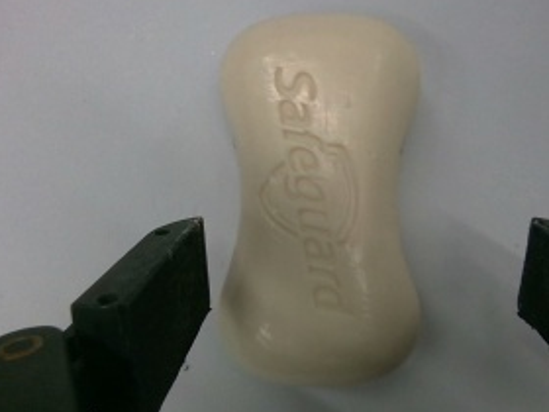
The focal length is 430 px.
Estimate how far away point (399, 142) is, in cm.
10.6
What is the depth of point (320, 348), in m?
0.10
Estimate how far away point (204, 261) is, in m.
0.09
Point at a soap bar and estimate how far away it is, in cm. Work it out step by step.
Pixel: (318, 79)
Edge pixels: (319, 16), (319, 383)
Span in pixels = 383 - 16 = 367 px
True span: about 9.0 cm
Distance from the camera = focal length * true span / span in pixels = 430 * 9.0 / 367 = 10.5 cm
